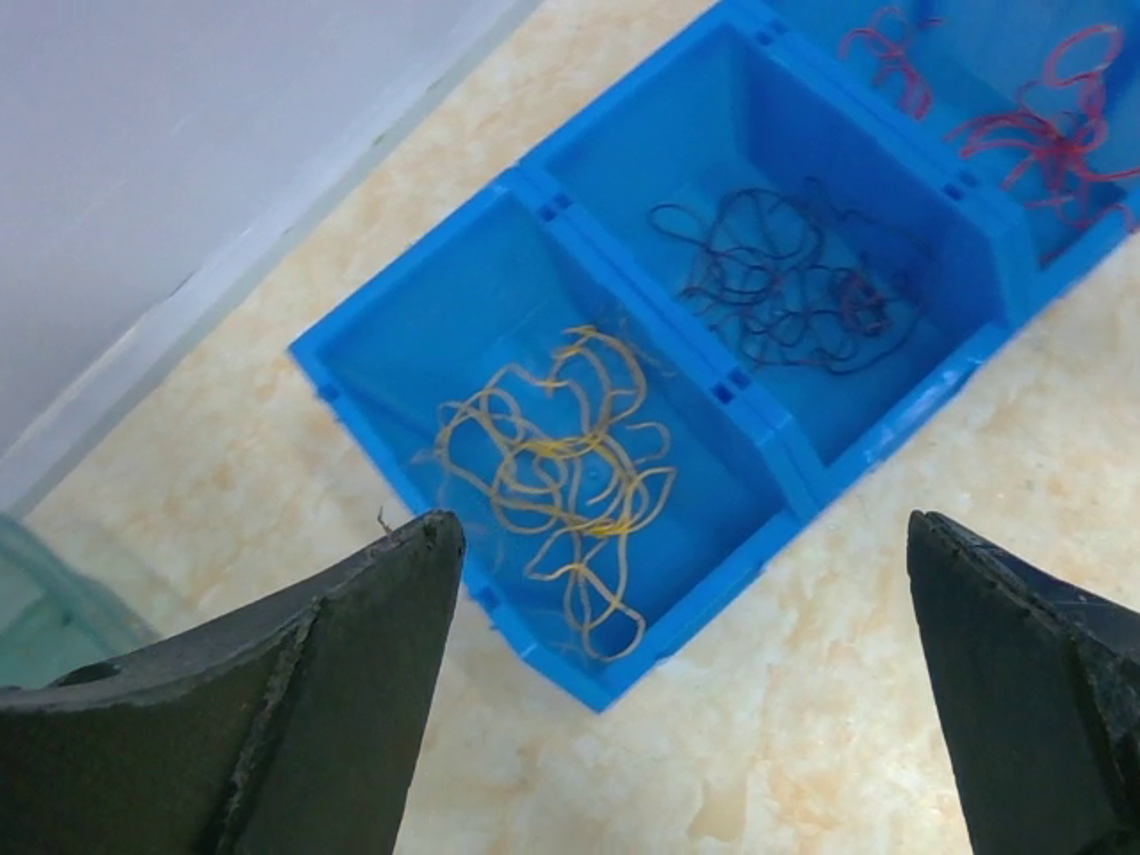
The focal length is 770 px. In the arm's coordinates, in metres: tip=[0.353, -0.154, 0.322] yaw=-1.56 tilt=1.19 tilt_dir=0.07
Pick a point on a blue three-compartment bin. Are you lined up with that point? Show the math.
Blue three-compartment bin: at (743, 146)
Spot straight below the gripper: (765, 629)
Gap right in the image ≈ -0.002 m
Gap up in the image ≈ 0.305 m
Image right, in the arm's axes = (cos(yaw), sin(yaw)) = (cos(-1.56), sin(-1.56)) = (0.011, -1.000)
Image up, in the arm's axes = (-sin(yaw), cos(yaw)) = (1.000, 0.011)
Move = gap right × image right + gap up × image up = -0.002 × (0.011, -1.000) + 0.305 × (1.000, 0.011) = (0.305, 0.005) m
Goal = tip + move = (0.353, -0.154) + (0.305, 0.005) = (0.658, -0.149) m
Distance to move = √(0.305² + 0.005²) = 0.305 m
Lined up (within 0.02 m)? 0.305 ≥ 0.02, so no
